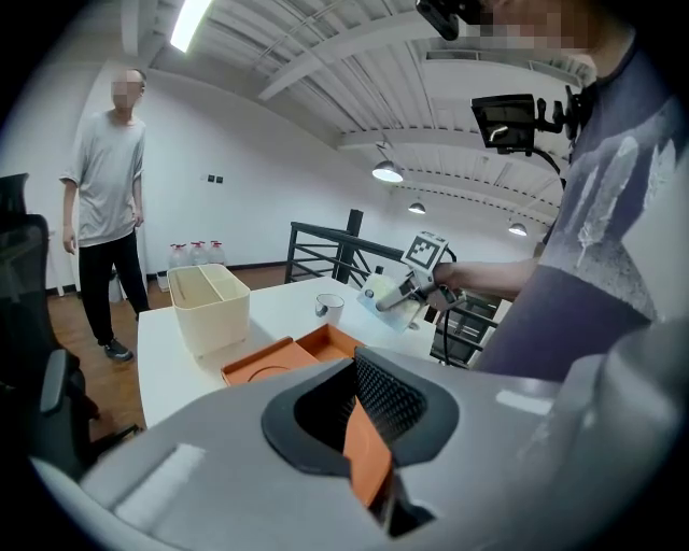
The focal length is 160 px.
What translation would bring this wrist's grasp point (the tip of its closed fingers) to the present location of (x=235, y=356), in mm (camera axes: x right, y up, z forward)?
(-253, -128, 184)

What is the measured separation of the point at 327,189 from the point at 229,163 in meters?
1.907

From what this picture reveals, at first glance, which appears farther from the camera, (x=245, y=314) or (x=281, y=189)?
(x=281, y=189)

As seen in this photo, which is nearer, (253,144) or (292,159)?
(253,144)

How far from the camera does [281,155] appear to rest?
223.5 centimetres

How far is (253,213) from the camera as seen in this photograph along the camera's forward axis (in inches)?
90.60

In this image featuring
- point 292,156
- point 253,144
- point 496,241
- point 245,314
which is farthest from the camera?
point 496,241

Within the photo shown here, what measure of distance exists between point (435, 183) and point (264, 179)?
3694mm

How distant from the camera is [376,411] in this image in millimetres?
81

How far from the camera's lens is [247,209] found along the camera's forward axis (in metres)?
2.199

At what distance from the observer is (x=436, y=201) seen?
3955 mm

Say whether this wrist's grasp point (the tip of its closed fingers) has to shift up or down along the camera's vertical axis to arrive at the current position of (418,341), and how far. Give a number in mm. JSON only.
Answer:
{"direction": "down", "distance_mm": 190}

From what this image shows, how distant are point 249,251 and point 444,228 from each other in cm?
456.3

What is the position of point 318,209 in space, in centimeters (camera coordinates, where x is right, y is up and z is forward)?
(-59.0, 134.4, 317.0)

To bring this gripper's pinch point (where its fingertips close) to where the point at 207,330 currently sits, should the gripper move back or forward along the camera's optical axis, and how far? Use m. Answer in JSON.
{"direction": "forward", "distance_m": 0.137}

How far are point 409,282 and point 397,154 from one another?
12.778 ft

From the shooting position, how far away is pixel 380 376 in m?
0.079

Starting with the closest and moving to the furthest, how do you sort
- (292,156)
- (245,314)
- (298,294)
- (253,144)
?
(245,314) → (298,294) → (253,144) → (292,156)

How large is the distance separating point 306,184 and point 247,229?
1.365 m

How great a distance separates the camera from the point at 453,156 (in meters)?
2.405

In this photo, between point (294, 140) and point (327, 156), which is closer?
point (294, 140)

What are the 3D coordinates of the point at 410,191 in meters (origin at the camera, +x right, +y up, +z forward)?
(1.872, 2.462, 4.285)

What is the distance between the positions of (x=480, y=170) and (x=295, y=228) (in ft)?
12.407

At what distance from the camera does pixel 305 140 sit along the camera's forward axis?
239.6cm

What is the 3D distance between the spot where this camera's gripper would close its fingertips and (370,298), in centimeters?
25.3

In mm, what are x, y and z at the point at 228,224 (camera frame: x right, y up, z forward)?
(-1774, 757, 2071)

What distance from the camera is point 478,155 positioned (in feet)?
6.698
